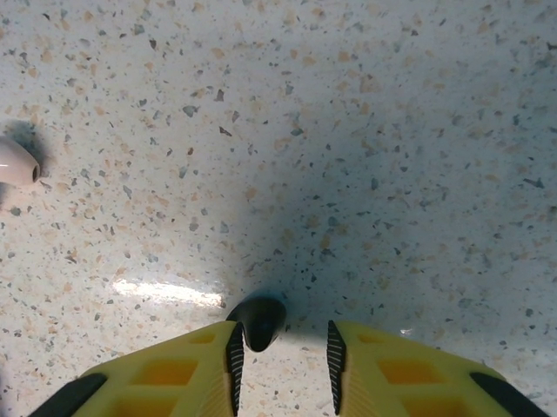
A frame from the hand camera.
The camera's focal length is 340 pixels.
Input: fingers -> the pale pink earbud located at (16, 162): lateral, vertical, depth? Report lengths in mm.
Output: 79 millimetres to the left, then 41 millimetres up, then 27 millimetres forward
